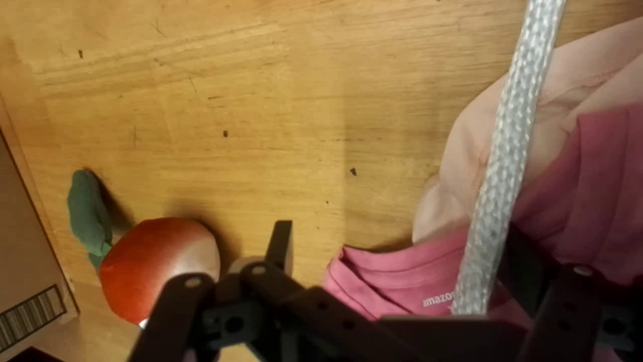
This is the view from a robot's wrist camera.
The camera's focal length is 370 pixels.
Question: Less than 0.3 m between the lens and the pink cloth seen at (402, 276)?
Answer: Yes

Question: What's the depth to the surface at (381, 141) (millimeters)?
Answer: 198 mm

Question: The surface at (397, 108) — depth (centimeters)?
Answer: 18.9 cm

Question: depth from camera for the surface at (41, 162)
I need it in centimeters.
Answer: 36.3 cm

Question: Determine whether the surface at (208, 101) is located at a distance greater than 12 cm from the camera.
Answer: Yes

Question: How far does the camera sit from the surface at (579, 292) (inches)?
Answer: 3.9 in

